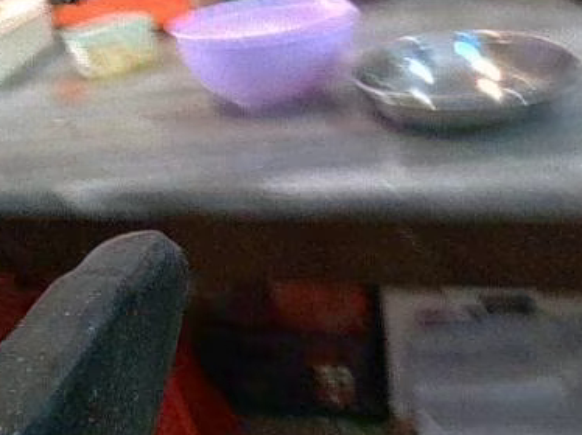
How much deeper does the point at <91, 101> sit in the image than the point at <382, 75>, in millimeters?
Around 95 mm deeper.

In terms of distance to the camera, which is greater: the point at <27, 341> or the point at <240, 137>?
The point at <240, 137> lies farther out.

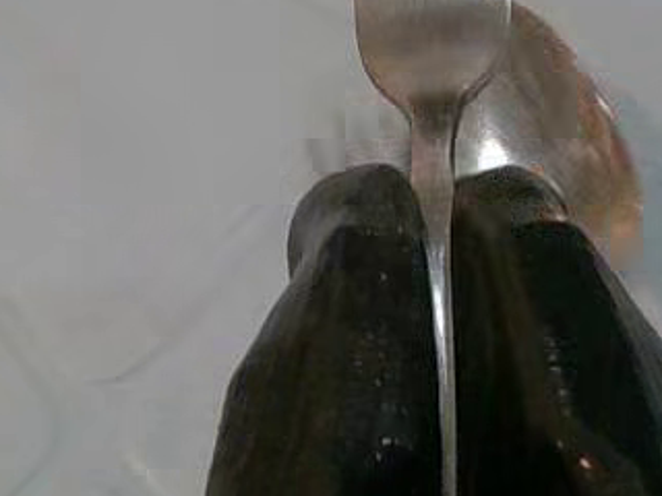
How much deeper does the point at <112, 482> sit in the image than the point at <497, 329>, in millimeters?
Around 62 mm deeper.

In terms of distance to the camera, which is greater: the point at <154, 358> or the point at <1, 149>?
The point at <1, 149> lies farther out.

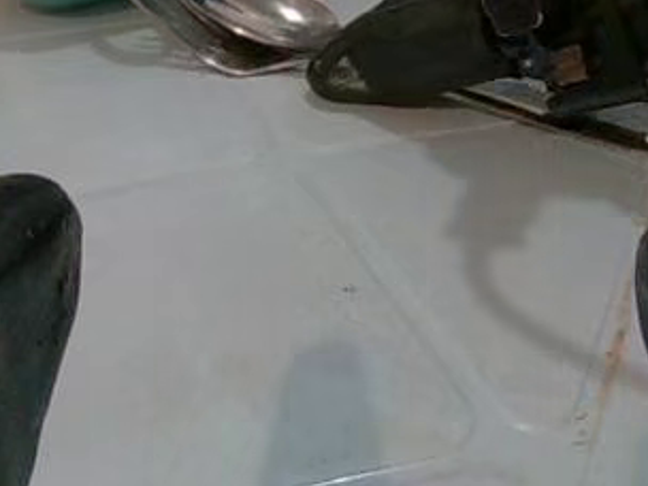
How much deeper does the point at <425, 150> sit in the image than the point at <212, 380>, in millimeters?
Around 62 mm deeper.

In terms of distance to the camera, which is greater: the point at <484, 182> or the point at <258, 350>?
The point at <484, 182> lies farther out.

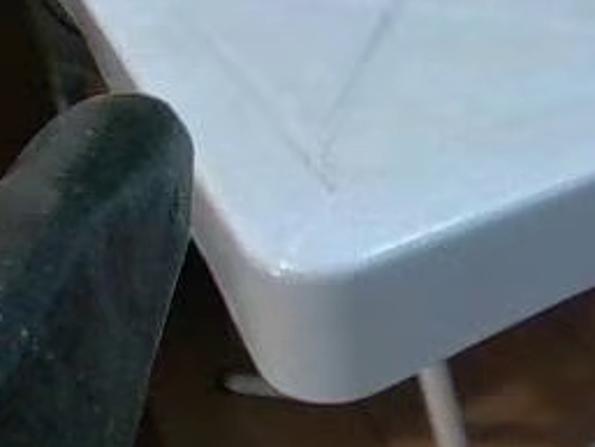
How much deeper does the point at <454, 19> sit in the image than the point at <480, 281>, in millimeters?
Around 92 mm deeper.

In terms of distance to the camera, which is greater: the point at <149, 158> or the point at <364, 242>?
The point at <364, 242> lies farther out.

